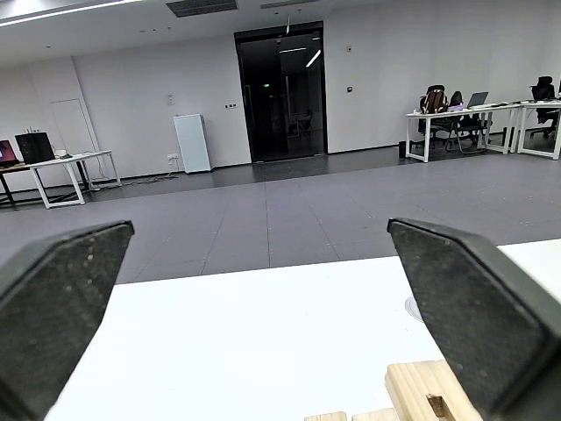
In this photo, of the surface at [241, 390] and the surface at [464, 319], the more distant one is the surface at [241, 390].
Seen from the camera, the surface at [430, 404] lies further off than the surface at [507, 402] by about eight inches.
When the surface at [283, 337] and the surface at [55, 319] are compared by distance to the camera, the closer is the surface at [55, 319].
The surface at [350, 360] sits twelve inches from the camera.
The distance of the surface at [55, 319] from the surface at [464, 319] is about four inches.
